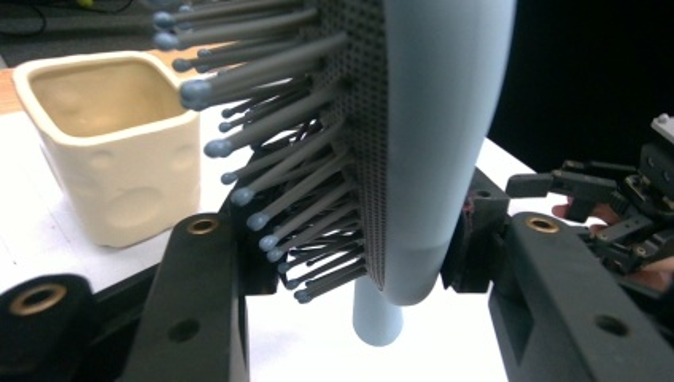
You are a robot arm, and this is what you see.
Could you estimate how far the cream cup at <112, 144> is from the camera? Tell me briefly. -> Approximately 18.3 centimeters.
From pixel <409, 331>, how far is the cream cup at <112, 144>? Answer in a sentence. -> It comes to 24.5 centimeters.
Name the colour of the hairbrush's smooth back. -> The smooth back of the hairbrush is pale blue-grey.
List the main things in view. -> A hairbrush, a square-rimmed cup, a white surface and black gripper parts are in view.
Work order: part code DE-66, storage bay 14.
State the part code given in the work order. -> DE-66
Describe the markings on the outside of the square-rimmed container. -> It has shallow round dimples on its sides.
What's the length of the vector from pixel <108, 171> to pixel <552, 228>? Tell me briefly. -> Looks like 21.2 centimeters.
